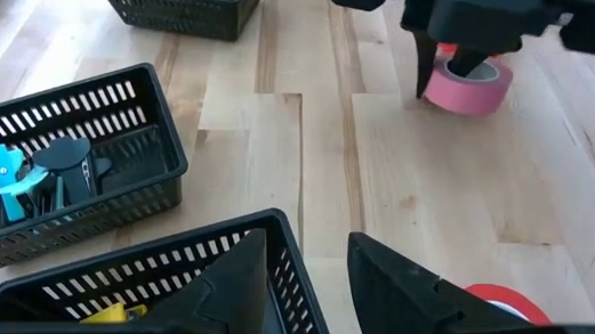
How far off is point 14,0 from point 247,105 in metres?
0.337

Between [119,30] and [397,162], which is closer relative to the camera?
[397,162]

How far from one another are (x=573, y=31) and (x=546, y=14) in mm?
55

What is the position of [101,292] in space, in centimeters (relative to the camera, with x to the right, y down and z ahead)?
(-11.0, 7.0, 19.6)

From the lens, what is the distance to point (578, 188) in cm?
28.2

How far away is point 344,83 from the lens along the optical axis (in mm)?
345

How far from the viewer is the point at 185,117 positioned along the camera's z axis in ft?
1.040

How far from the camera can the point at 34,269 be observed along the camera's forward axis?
0.234 metres

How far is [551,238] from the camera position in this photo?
258 millimetres

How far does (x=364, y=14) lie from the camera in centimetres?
40.9

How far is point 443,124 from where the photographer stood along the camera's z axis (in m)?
0.317

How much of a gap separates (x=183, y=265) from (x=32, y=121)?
169 mm

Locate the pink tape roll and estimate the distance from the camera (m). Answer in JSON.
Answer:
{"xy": [465, 87], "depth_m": 0.287}

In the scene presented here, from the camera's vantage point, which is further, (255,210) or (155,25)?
(155,25)

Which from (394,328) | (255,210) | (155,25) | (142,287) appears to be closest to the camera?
(394,328)

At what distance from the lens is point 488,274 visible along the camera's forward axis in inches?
9.54

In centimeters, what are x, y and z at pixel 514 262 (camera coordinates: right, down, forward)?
(14.2, 6.3, 24.8)
